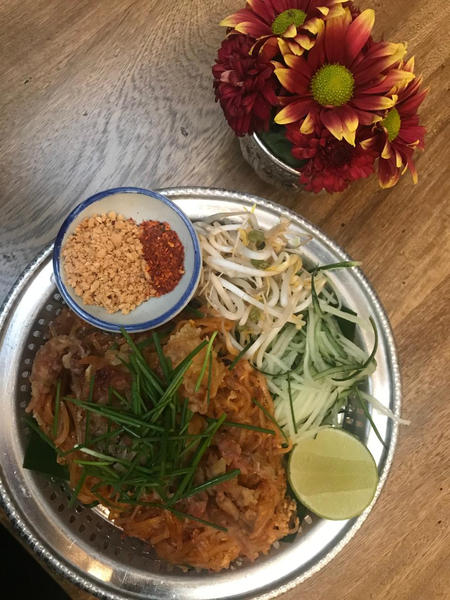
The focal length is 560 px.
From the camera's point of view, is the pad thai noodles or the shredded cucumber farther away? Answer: The shredded cucumber.
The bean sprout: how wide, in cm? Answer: Approx. 6.1 cm.
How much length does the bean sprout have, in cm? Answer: Approx. 9.0 cm.
